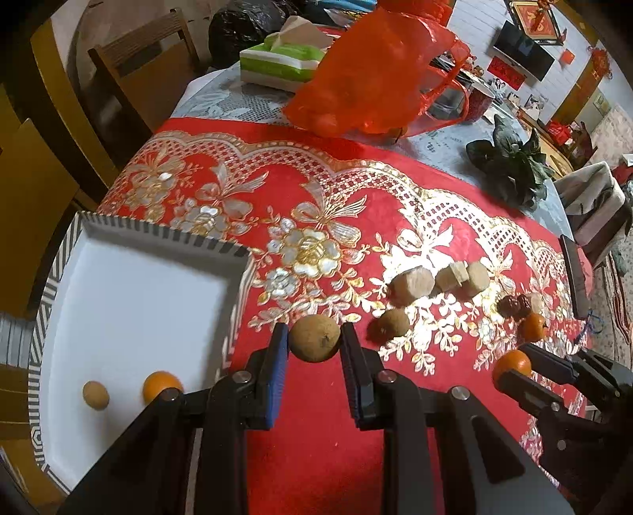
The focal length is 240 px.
From the white tray seen at column 131, row 309 to the orange plastic bag seen at column 380, row 71 it is 0.333 meters.
From the small round brown fruit seen at column 315, row 338 to the red cloth seen at column 317, row 190 it is 0.173 meters.
From the spot at column 202, row 139 to the spot at column 442, row 352 it is 0.362 meters.
From the spot at column 265, row 358 to the spot at column 311, row 108 it is 0.270 meters.
